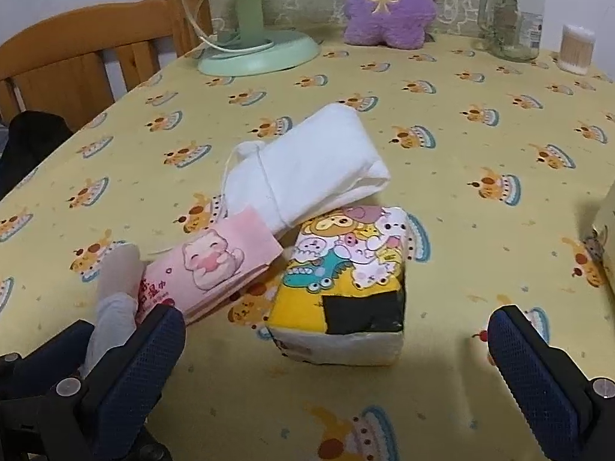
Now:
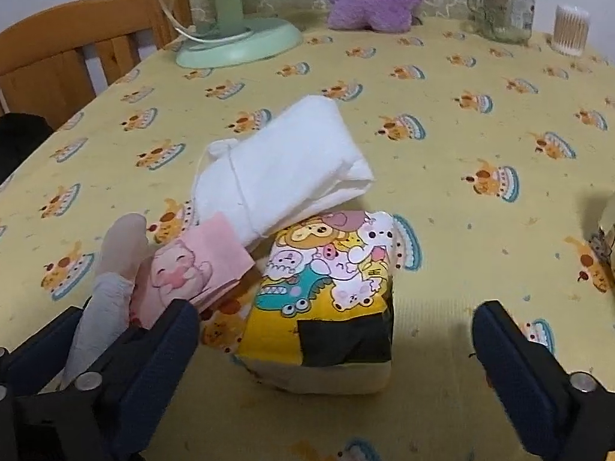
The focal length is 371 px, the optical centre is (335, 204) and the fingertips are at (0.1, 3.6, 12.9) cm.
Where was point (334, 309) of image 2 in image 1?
[354, 288]
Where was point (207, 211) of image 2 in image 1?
[236, 205]
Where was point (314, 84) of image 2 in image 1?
[332, 95]
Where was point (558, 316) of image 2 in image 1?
[553, 306]
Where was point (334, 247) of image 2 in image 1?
[354, 235]
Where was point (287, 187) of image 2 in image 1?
[311, 184]
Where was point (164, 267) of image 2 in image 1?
[197, 253]
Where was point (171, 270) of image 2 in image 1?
[204, 255]
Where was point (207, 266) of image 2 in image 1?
[239, 252]
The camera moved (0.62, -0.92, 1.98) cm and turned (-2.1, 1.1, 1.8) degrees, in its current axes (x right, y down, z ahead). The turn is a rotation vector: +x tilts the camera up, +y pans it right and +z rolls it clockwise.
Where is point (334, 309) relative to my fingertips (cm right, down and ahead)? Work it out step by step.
Same point in image 1: (354, 288)
Lens distortion: small
Corrected for the turn = (354, 288) rotated by (2.1, -1.1, -1.8) degrees = (349, 273)
Disparity in y = 273 - 309 = -36 px
Pixels from centre = 273 - 204 = 69 px
Depth = (focal length * move down - pixels from centre * move ahead) / disparity = (371 * (-0.92) - 69 * 1.98) / (-36) = (-341.32 - 136.62) / (-36) = -477.94 / (-36) = 13.3 cm
Right of the camera = (x - centre x) * depth / focal length = (334 - 335) * 13.3 / 371 = 0.0 cm
Down from the camera = (y - centre y) * depth / focal length = (309 - 204) * 13.3 / 371 = 3.8 cm
Offset = (right, down, depth) - fingertips = (0.0, 3.8, 13.3) - (0.1, 3.6, 12.9) = (-0.1, 0.2, 0.4) cm
Between the fingers? yes
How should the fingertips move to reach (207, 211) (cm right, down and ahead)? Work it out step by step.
Same point in image 1: (236, 205)
Lens distortion: too large to triangulate
Depth: about 17.4 cm
Right of the camera: about -6.2 cm
Down from the camera: about 0.4 cm
Offset = (right, down, depth) - fingertips = (-6.2, 0.4, 17.4) - (0.1, 3.6, 12.9) = (-6.3, -3.2, 4.5) cm
Between the fingers? no
